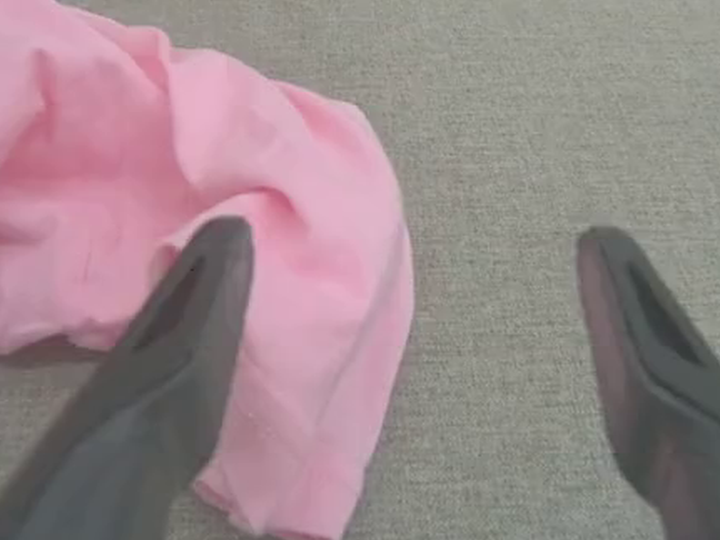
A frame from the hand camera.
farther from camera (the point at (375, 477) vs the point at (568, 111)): the point at (568, 111)
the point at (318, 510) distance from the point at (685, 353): 10.1 cm
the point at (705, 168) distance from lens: 26.1 cm
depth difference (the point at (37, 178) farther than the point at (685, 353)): 12.7 cm
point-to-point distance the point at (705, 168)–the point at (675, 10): 10.3 cm
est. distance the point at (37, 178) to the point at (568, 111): 17.2 cm
